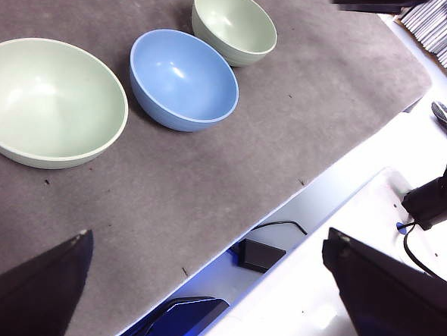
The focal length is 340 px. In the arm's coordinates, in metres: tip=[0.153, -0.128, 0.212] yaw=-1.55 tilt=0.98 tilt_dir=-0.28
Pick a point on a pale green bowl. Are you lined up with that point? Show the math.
Pale green bowl: at (44, 102)
Going straight down, the gripper lands at: (114, 322)
Offset right in the image ≈ -0.103 m
Offset up in the image ≈ 0.206 m
Image right, in the arm's axes = (cos(yaw), sin(yaw)) = (cos(-1.55), sin(-1.55)) = (0.021, -1.000)
Image up, in the arm's axes = (-sin(yaw), cos(yaw)) = (1.000, 0.021)
Move = offset right · image right + offset up · image up = -0.103 · (0.021, -1.000) + 0.206 · (1.000, 0.021) = (0.204, 0.107) m
New position = tip + move = (0.153, -0.128) + (0.204, 0.107) = (0.357, -0.021) m
Length of the move = √(0.204² + 0.107²) = 0.230 m
Lined up (within 0.02 m)? 0.230 ≥ 0.02, so no
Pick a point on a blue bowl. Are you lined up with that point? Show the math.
Blue bowl: at (183, 80)
Going straight down, the gripper lands at: (114, 322)
Offset right in the image ≈ 0.048 m
Offset up in the image ≈ 0.305 m
Image right, in the arm's axes = (cos(yaw), sin(yaw)) = (cos(-1.55), sin(-1.55)) = (0.021, -1.000)
Image up, in the arm's axes = (-sin(yaw), cos(yaw)) = (1.000, 0.021)
Move = offset right · image right + offset up · image up = 0.048 · (0.021, -1.000) + 0.305 · (1.000, 0.021) = (0.306, -0.042) m
New position = tip + move = (0.153, -0.128) + (0.306, -0.042) = (0.459, -0.170) m
Length of the move = √(0.306² + (-0.042)²) = 0.309 m
Lined up (within 0.02 m)? 0.309 ≥ 0.02, so no
